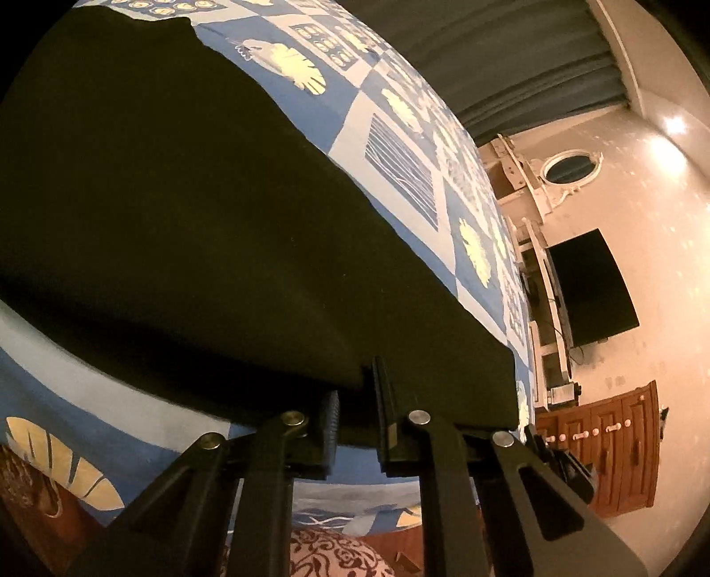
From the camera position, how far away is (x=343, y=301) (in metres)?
0.159

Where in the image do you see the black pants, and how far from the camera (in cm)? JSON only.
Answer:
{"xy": [169, 212], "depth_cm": 9.7}

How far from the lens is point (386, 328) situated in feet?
0.579

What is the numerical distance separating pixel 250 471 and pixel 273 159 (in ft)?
0.533

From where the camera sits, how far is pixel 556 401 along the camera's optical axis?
4.036ft

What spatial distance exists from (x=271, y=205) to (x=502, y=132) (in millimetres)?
3379

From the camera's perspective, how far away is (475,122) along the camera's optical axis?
2377 millimetres

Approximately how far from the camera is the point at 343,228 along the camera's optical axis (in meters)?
0.180

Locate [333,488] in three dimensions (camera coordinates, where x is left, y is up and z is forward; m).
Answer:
(0.013, -0.118, 0.139)

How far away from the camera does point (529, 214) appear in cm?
196.9

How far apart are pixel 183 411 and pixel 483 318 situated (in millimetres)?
410

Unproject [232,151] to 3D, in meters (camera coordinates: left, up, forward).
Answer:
(0.070, 0.083, 0.129)

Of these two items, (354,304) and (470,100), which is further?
(470,100)

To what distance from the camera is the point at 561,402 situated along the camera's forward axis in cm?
120.7

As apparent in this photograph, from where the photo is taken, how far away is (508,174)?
204.7 cm

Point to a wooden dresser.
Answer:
(621, 448)

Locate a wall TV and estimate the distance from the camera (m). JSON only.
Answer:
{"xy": [590, 288], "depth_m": 1.302}

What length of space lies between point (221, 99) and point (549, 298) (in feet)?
6.143

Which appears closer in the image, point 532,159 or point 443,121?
point 443,121

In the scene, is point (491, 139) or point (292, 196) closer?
point (292, 196)

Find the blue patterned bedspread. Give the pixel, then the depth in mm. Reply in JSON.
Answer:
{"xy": [400, 164], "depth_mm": 352}

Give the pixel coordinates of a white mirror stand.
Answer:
[546,168]
